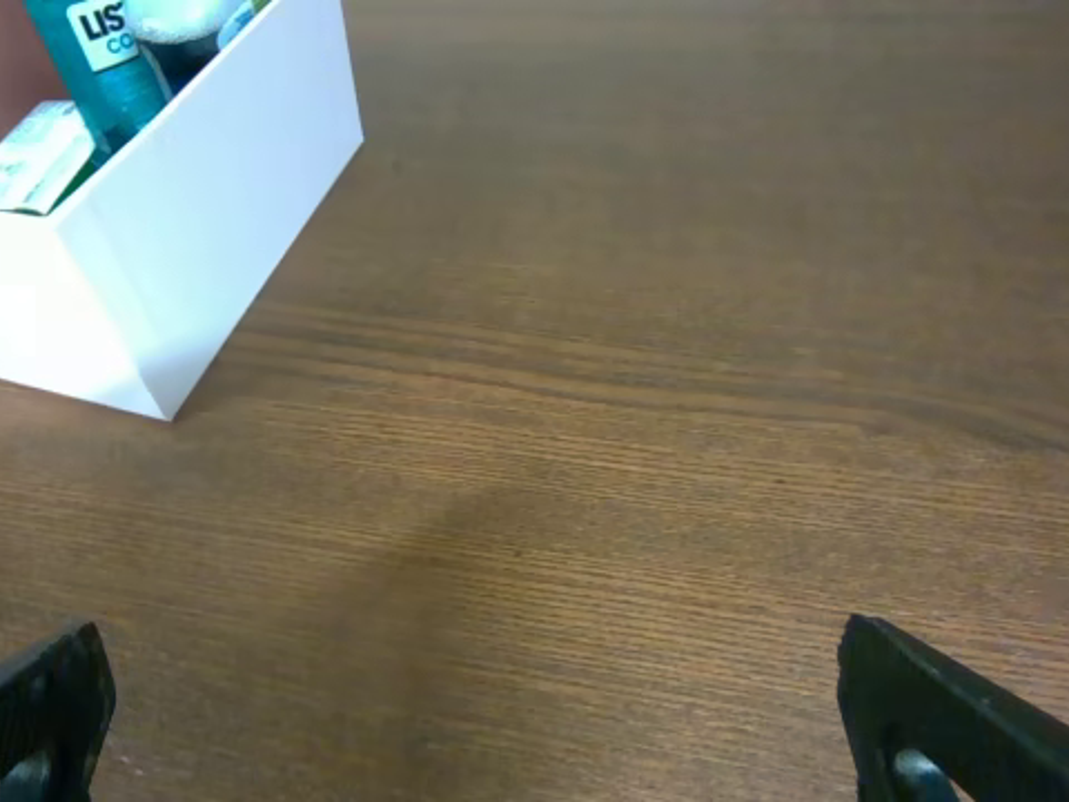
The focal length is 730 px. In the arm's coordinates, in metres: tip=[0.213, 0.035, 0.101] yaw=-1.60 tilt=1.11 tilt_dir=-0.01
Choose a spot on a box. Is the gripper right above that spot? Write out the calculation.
Box: at (41, 266)
Spot straight below the gripper: below the picture
Offset right in the picture: about -0.127 m
Offset up in the picture: about 0.134 m
Picture right, in the arm's axes = (cos(yaw), sin(yaw)) = (cos(-1.60), sin(-1.60)) = (-0.029, -1.000)
Picture up, in the arm's axes = (-sin(yaw), cos(yaw)) = (1.000, -0.029)
Move = offset right * picture right + offset up * picture up = -0.127 * (-0.029, -1.000) + 0.134 * (1.000, -0.029) = (0.138, 0.123) m
New position = tip + move = (0.213, 0.035) + (0.138, 0.123) = (0.351, 0.158) m
Distance to move = sqrt(0.138^2 + 0.123^2) = 0.185 m
Lined up (within 0.02 m)? 0.185 >= 0.02, so no
